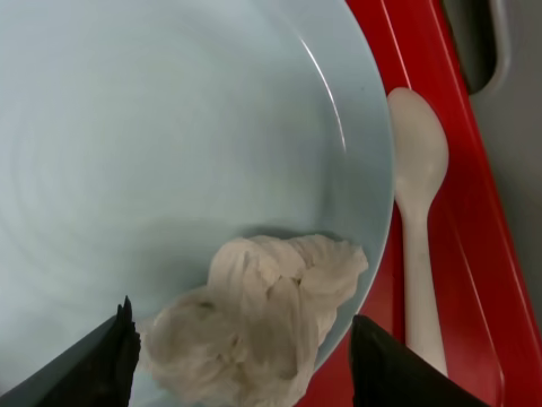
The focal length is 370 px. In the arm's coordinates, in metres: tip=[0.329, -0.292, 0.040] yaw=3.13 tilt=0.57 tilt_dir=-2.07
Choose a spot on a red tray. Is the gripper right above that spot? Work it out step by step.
Red tray: at (497, 363)
Going straight down, the gripper lands at: (224, 318)
Error right in the image ≈ 0.144 m
Error up in the image ≈ -0.038 m
Image right, in the arm's axes = (cos(yaw), sin(yaw)) = (cos(3.13), sin(3.13)) = (-1.000, 0.012)
Image up, in the arm's axes = (-sin(yaw), cos(yaw)) = (-0.012, -1.000)
Move = error right × image right + error up × image up = 0.144 × (-1.000, 0.012) + (-0.038) × (-0.012, -1.000) = (-0.144, 0.040) m
Goal = tip + move = (0.329, -0.292) + (-0.144, 0.040) = (0.185, -0.252) m
Length of the move = √((-0.144)² + 0.040²) = 0.149 m
Lined up (within 0.02 m)? 0.149 ≥ 0.02, so no
